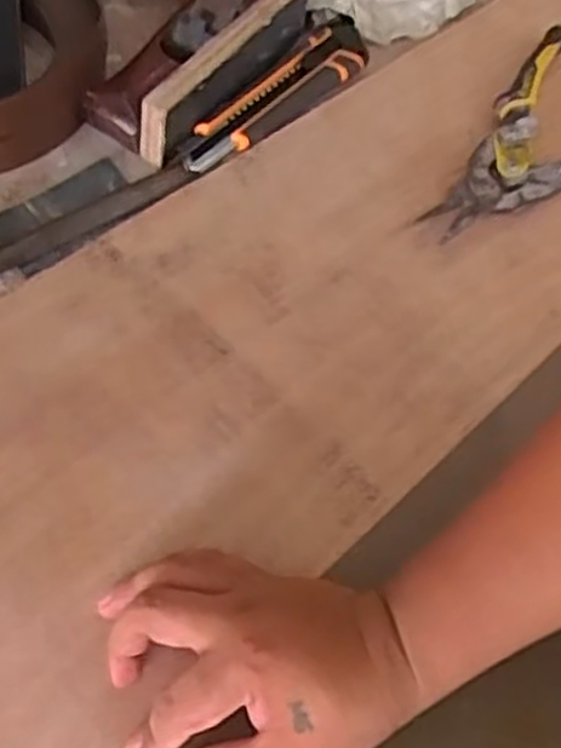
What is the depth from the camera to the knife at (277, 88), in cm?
66.2
